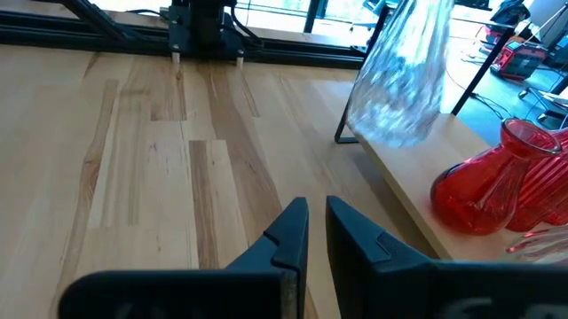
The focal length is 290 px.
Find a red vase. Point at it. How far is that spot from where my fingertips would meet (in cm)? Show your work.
Where the fingertips would meet: at (317, 208), depth ≈ 10.9 cm
Red vase: at (474, 191), depth ≈ 24.6 cm
Forward = object depth − fingertip depth = 24.6 − 10.9 = 13.7 cm
Right of the fingertips ≈ 14.8 cm
Down from the fingertips ≈ 0.9 cm
Distance = √(forward² + right² + down²) = √(13.7² + 14.8² + 0.9²) = 20.2 cm
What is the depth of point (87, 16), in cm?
41.6
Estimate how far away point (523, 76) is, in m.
3.588
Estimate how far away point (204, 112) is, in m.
0.394
